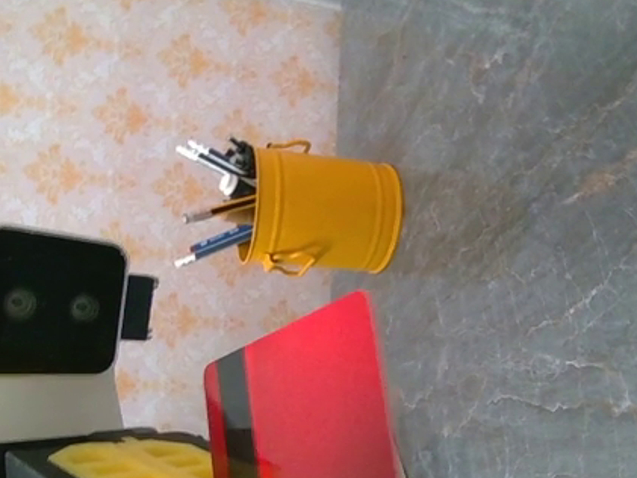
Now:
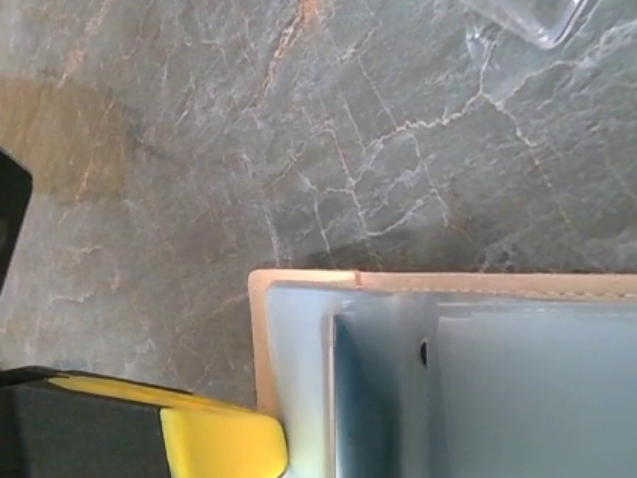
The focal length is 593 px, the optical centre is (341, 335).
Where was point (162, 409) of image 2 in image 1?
moved
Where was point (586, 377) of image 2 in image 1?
out of view
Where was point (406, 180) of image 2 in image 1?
out of view
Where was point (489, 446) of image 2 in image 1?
out of view
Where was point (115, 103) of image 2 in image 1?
out of view
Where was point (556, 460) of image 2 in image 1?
out of view
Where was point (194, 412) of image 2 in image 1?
moved
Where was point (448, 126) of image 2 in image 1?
out of view
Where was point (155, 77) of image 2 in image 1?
out of view
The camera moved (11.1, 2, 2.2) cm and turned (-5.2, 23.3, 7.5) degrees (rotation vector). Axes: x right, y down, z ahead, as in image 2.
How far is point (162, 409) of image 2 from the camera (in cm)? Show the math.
In image 1: it moved, so can't triangulate
Depth by eye ≈ 13.9 cm
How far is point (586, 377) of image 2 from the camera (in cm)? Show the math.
In image 1: out of view, so can't triangulate
Depth by eye ≈ 10.4 cm
